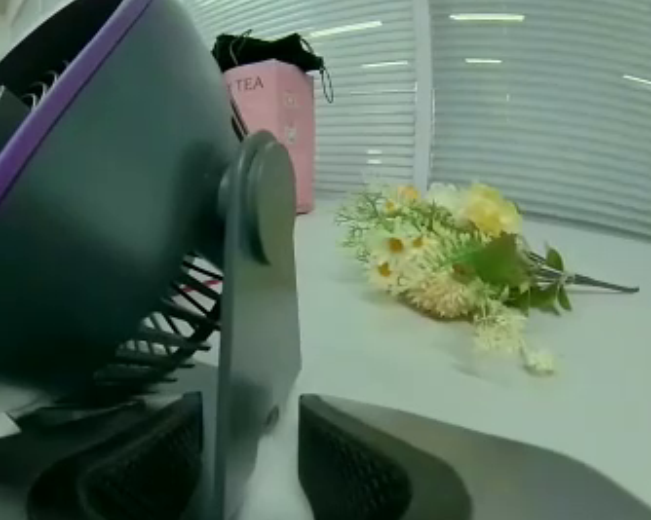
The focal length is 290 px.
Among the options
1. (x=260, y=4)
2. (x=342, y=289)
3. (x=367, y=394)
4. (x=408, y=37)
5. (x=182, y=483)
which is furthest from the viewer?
(x=260, y=4)

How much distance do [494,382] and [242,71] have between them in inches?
21.41

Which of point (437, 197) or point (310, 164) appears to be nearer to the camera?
point (437, 197)

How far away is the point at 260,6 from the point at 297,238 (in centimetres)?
67.7

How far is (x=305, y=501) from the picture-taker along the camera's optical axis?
0.095 metres

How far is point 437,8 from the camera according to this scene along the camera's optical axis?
1.650 feet

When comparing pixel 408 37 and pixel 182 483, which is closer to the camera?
pixel 182 483

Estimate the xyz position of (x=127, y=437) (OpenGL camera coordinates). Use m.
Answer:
(-0.048, -0.047, -0.057)

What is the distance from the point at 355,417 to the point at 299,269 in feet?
0.744

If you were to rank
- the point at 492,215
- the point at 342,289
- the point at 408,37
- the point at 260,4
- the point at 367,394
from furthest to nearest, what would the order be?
the point at 260,4 > the point at 408,37 > the point at 342,289 > the point at 492,215 > the point at 367,394

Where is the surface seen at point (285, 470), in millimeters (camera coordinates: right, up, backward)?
(-12, -87, -107)

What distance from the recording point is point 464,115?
1.856 feet

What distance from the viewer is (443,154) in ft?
1.998

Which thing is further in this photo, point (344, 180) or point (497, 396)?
point (344, 180)

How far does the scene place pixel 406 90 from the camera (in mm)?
582

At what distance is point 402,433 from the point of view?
0.236 feet

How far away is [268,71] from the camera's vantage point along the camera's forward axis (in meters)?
0.438

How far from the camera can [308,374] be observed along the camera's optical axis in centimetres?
16.3

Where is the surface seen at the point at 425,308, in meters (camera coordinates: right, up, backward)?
(0.078, -0.037, -0.230)

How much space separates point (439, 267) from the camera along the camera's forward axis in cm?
20.7

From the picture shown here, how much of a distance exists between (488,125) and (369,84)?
0.853 feet

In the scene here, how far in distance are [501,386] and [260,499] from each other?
0.143m

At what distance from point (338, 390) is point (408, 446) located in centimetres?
9.3
